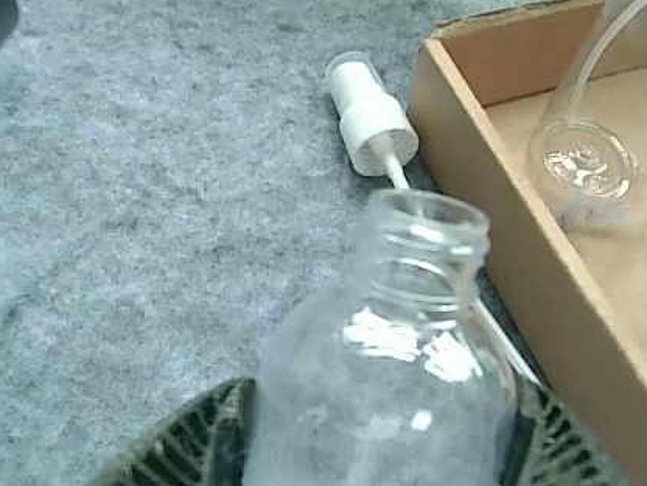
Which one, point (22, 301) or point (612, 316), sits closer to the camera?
point (612, 316)

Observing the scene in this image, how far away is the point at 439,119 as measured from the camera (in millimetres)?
219

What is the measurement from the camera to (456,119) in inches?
8.23

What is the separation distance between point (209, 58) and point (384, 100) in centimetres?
7.0

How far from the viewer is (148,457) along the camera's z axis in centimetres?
9.9

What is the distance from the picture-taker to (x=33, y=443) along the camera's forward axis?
0.596 ft

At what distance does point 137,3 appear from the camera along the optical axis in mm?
267

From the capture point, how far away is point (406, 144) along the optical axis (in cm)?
22.7

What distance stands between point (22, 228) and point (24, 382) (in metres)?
0.05

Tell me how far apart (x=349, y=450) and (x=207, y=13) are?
8.07 inches

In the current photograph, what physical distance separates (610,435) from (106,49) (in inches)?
8.11

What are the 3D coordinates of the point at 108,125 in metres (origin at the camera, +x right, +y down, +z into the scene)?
(-0.072, -0.039, 0.236)

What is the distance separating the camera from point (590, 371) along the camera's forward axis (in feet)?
0.59

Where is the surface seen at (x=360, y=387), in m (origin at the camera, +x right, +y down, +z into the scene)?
(0.006, 0.023, 0.109)

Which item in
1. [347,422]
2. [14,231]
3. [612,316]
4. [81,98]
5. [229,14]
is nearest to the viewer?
[347,422]

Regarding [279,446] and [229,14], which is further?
[229,14]

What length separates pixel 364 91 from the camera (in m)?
0.23
